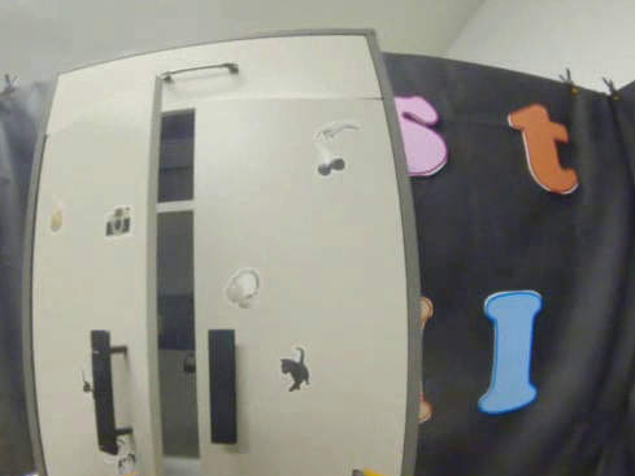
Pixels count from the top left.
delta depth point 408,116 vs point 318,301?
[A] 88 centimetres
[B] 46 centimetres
[B]
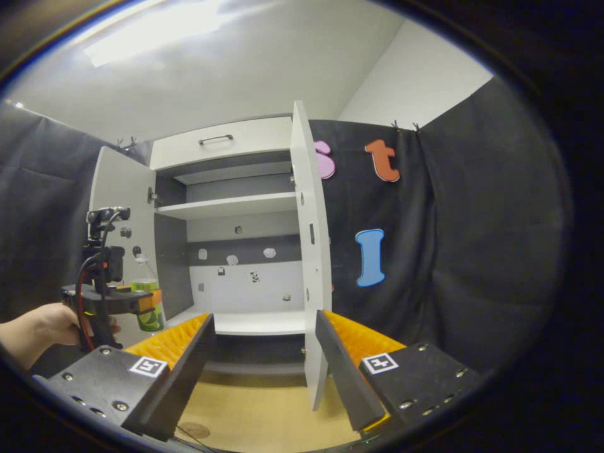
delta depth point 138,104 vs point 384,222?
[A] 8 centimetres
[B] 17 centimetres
[B]
